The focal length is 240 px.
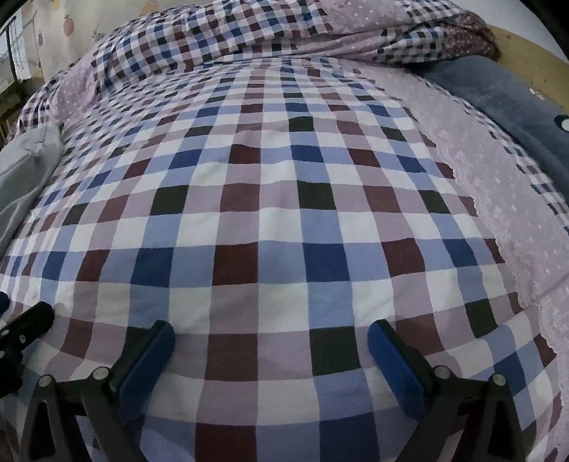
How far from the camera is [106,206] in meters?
0.17

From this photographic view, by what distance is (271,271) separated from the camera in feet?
0.43

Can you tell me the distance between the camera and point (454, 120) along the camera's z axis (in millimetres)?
308

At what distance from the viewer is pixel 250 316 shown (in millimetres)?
116

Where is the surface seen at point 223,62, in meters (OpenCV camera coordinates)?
(-0.147, -0.438, 0.478)

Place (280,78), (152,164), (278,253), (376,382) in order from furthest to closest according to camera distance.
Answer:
(280,78) > (152,164) > (278,253) > (376,382)

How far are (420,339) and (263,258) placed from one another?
0.342ft

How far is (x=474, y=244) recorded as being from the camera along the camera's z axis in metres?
0.15

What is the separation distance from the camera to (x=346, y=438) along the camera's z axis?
7.4 cm

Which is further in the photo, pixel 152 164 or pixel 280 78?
pixel 280 78

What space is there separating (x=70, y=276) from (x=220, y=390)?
0.483 feet

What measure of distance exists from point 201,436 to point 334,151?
0.23 m

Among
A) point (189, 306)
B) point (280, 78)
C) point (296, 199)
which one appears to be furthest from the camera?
point (280, 78)

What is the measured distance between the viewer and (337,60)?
0.49 metres

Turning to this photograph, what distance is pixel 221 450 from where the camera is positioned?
0.228 feet

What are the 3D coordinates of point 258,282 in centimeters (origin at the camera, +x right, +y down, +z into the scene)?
(-1.4, 2.9, 12.8)

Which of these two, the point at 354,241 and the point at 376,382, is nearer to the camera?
the point at 376,382

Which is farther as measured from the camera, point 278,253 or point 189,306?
point 278,253

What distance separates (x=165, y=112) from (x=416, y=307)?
37.9 centimetres

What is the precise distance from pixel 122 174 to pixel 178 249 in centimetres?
13.3

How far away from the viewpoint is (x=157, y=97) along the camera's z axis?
357mm

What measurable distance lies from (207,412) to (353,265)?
0.11 m

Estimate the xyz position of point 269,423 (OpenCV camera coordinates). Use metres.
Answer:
(-0.006, 0.087, 0.081)
